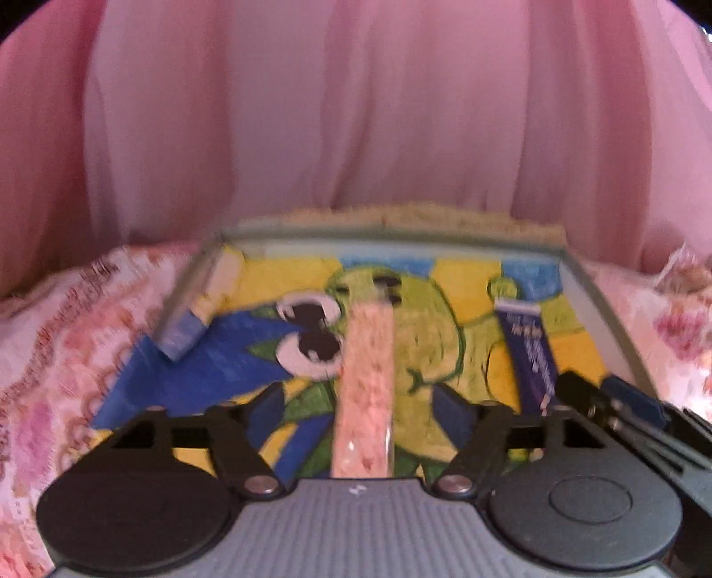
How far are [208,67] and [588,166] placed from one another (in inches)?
20.28

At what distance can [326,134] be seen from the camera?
37.7 cm

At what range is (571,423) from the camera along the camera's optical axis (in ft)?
0.258

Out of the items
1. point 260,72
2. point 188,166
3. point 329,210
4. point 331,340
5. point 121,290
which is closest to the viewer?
point 331,340

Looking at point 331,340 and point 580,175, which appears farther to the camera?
point 580,175

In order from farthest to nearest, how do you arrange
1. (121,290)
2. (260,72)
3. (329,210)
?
1. (329,210)
2. (260,72)
3. (121,290)

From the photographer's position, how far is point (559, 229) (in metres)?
0.420

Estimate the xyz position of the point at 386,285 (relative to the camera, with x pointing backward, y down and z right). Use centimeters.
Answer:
(-28.4, -2.1, 2.4)

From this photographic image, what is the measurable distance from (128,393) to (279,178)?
1.130ft

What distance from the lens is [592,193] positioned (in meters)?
0.366

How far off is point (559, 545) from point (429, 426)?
0.504 feet

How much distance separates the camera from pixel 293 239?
30.3 cm

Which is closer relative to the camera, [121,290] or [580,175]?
[121,290]

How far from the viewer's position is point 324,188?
0.423 m

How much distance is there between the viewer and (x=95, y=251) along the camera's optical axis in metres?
0.394

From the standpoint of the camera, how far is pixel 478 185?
0.401 meters

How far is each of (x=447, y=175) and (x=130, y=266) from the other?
15.99 inches

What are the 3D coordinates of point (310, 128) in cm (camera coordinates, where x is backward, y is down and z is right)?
(-37.2, -22.9, -6.1)

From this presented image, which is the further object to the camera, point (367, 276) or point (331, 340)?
point (367, 276)

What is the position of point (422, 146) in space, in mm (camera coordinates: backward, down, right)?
(-374, -203, 80)

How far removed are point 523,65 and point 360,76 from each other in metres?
0.195

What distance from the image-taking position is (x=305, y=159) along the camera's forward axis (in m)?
0.399

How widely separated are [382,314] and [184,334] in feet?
0.472
